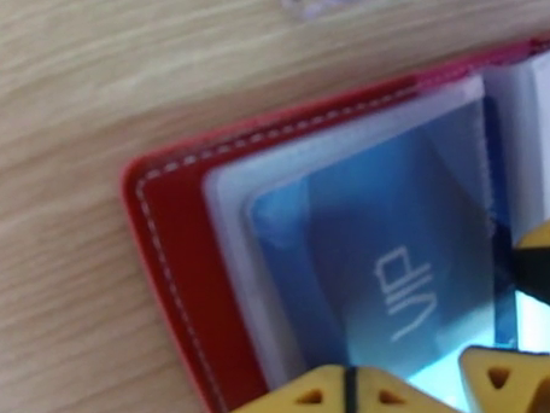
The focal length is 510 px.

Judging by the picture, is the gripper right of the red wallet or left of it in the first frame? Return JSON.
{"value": "right"}

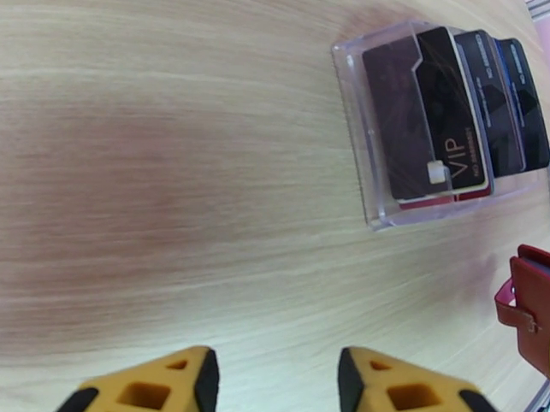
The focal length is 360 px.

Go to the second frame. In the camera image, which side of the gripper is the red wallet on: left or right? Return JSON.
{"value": "right"}

